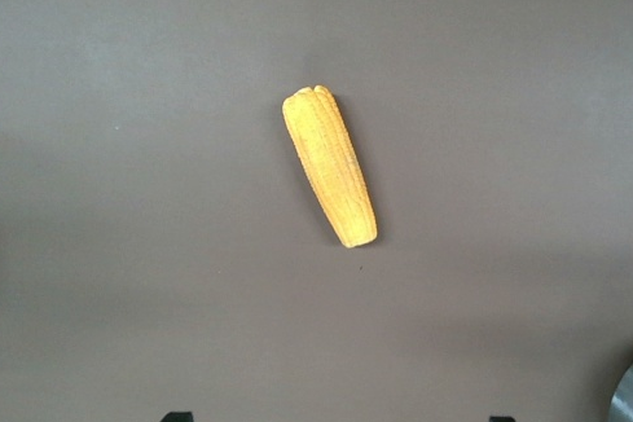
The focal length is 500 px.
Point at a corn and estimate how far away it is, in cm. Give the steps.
Location: (313, 119)
Endpoints: (302, 90), (360, 244)
Apparent size = √((360 − 302)² + (244 − 90)²) = 165 px
Real size ≈ 15.2 cm
Distance = focal length × real size ÷ apparent size = 500 × 15.2 ÷ 165 = 46.1 cm
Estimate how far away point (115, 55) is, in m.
0.479
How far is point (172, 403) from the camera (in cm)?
55.2
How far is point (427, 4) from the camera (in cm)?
47.4
